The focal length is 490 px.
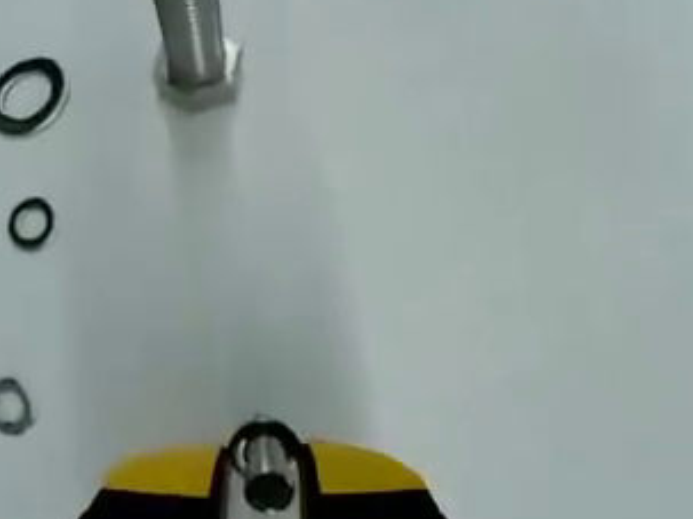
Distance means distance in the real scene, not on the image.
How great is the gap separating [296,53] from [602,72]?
152 millimetres

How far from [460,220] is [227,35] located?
0.111 metres

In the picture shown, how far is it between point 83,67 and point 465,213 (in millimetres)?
153

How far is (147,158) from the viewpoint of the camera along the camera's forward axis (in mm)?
152

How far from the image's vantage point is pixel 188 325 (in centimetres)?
14.3

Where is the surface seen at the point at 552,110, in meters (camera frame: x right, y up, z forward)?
(0.091, 0.061, 0.189)

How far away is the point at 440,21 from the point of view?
0.188 metres

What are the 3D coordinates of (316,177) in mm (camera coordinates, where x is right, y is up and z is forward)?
(-10, 28, 162)

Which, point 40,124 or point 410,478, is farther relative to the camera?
point 40,124

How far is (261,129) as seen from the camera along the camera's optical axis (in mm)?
162

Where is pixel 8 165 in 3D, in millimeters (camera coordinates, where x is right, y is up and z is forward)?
(-120, 33, 141)

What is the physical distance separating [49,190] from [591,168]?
213 millimetres

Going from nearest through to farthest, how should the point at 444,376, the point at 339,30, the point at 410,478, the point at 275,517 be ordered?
the point at 410,478
the point at 275,517
the point at 444,376
the point at 339,30

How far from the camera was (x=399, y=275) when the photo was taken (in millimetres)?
160

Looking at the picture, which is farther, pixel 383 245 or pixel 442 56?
pixel 442 56

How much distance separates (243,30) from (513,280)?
13.7cm

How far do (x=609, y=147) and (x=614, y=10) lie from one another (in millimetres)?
99

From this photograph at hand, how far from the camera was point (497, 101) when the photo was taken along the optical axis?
0.184 meters

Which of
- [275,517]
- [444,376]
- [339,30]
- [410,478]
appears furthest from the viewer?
[339,30]

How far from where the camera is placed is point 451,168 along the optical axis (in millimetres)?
172

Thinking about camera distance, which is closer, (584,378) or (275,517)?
(275,517)

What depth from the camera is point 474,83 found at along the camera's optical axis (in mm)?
184

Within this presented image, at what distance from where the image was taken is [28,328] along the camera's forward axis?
132mm
